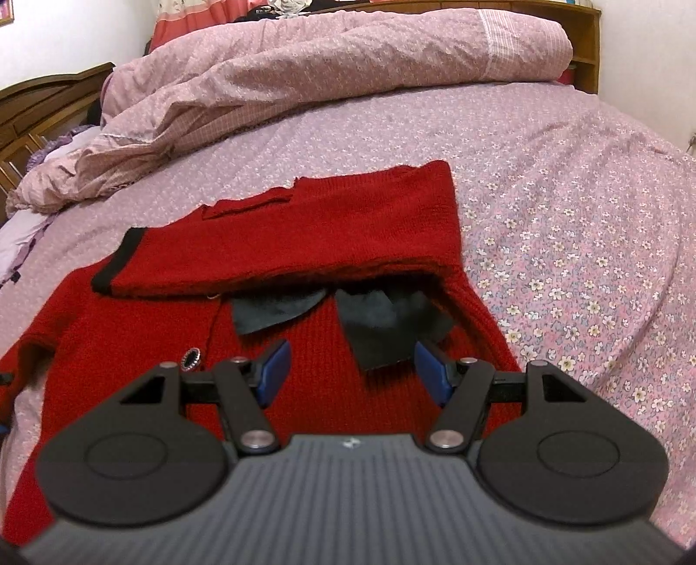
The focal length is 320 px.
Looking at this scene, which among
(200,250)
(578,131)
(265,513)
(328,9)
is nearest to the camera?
(265,513)

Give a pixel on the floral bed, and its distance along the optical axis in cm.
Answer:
[566,217], 25.4 cm

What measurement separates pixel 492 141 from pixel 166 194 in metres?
0.538

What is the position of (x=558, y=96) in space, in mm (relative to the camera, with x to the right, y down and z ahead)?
(444, -374, 520)

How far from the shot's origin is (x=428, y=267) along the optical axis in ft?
0.697

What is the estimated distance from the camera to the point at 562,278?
21.3 cm

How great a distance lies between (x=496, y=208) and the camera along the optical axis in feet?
0.918

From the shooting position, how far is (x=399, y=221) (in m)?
0.262

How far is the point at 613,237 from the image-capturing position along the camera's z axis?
22.5cm

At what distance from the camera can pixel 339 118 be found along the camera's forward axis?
1.871 feet

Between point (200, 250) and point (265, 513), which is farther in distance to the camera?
point (200, 250)

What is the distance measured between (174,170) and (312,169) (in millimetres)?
370

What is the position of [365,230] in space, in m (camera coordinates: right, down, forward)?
(0.010, -0.032, 0.264)

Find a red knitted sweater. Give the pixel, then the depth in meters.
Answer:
(279, 244), 0.278 meters

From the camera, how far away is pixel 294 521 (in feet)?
0.120

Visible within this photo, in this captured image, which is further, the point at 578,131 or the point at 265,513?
the point at 578,131

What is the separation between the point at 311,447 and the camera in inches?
2.15

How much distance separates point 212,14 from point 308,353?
110.23 inches

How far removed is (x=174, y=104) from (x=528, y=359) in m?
0.747
